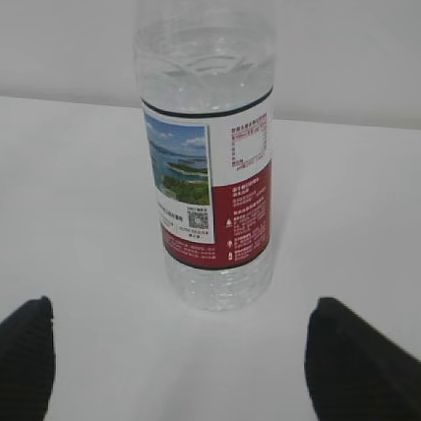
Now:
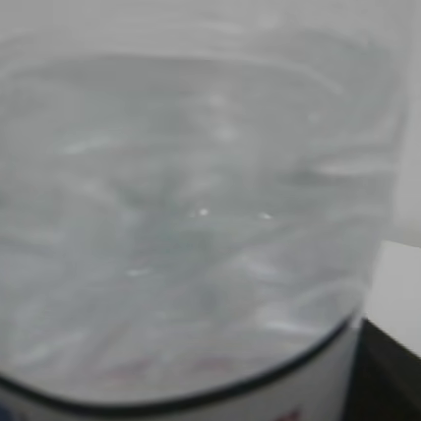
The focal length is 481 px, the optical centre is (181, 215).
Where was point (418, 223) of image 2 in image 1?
[337, 111]
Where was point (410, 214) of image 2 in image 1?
[331, 106]
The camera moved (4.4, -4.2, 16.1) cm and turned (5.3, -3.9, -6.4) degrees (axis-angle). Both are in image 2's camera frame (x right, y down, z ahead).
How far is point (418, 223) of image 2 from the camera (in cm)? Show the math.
Same point in image 1: (337, 111)
Lens distortion: small
With the camera's turn undone = (337, 111) rotated by (-5.3, 3.9, 6.4) degrees = (380, 175)
Shift in y = 175 - 223 = -48 px
Pixels from centre = 175 - 215 = -40 px
Depth = (focal length * move down - pixels from centre * move ahead) / shift = (481 * (-4.2) - (-40) * 16.1) / (-48) = (-2020.2 - (-644)) / (-48) = -1376.2 / (-48) = 28.7 cm
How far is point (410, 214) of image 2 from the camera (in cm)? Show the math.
Same point in image 1: (331, 106)
Lens distortion: small
With the camera's turn undone = (331, 106) rotated by (-5.3, 3.9, 6.4) degrees = (374, 169)
Shift in y = 169 - 214 = -45 px
Pixels from centre = 169 - 215 = -46 px
Depth = (focal length * move down - pixels from centre * move ahead) / shift = (481 * (-4.2) - (-46) * 16.1) / (-45) = (-2020.2 - (-740.6)) / (-45) = -1279.6 / (-45) = 28.4 cm
